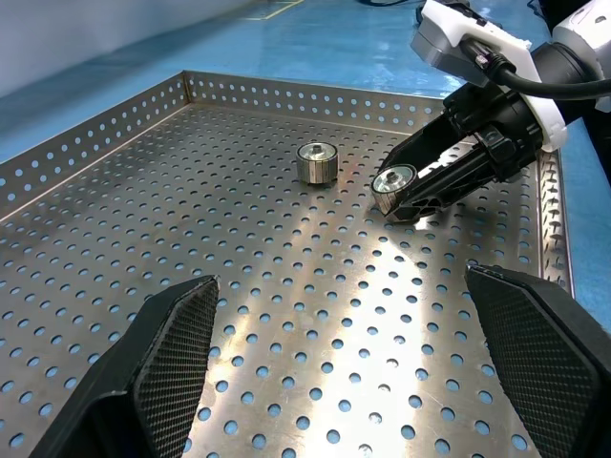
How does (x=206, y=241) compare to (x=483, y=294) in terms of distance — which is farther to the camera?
(x=206, y=241)

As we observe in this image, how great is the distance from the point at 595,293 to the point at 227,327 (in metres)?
0.223

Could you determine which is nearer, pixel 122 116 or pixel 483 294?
pixel 483 294

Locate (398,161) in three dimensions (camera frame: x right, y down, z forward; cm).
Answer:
(7.1, -5.3, 28.7)

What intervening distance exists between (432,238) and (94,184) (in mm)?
287

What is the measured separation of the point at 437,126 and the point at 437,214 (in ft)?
0.210

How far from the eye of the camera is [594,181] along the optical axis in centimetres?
30.5

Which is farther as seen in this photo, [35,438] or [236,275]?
[236,275]

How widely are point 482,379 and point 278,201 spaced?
7.48 inches

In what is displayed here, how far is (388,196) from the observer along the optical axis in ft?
0.888

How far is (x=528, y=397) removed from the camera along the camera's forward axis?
7.6cm

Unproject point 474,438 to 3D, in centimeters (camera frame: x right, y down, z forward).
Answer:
(7.6, 9.3, 16.6)

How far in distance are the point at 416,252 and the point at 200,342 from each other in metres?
0.194

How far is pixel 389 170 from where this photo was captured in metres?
0.284

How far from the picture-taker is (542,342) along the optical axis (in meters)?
0.071

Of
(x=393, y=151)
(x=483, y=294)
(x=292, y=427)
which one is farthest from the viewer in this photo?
(x=393, y=151)

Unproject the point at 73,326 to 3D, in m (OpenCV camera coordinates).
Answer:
(-0.136, 0.056, 0.220)

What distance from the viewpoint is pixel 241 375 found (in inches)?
7.64

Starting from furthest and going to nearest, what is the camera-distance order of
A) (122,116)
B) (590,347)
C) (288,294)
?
(122,116) → (288,294) → (590,347)

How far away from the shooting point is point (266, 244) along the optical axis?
268mm

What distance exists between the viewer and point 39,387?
0.192 metres

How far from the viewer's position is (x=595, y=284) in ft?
0.760

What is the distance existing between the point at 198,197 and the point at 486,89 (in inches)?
8.83
